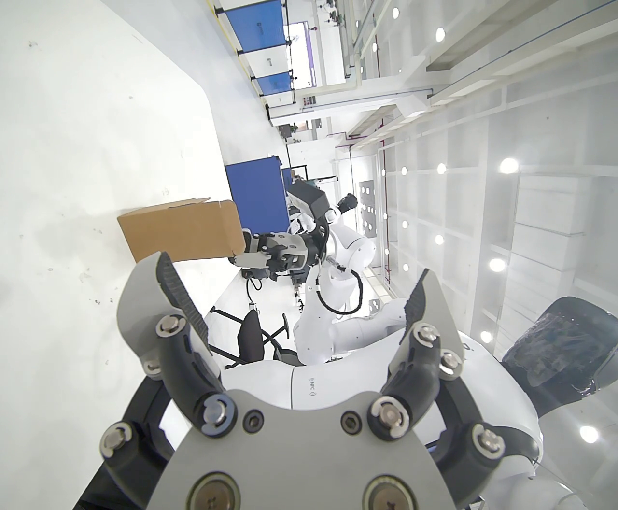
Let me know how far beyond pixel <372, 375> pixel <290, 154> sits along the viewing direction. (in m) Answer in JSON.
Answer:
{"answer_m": 6.2}
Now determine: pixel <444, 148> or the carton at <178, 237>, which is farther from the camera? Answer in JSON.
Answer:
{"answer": "pixel <444, 148>"}
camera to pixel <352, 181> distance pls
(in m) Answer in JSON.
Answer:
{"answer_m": 6.8}
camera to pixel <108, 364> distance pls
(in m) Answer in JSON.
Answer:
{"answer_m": 0.3}
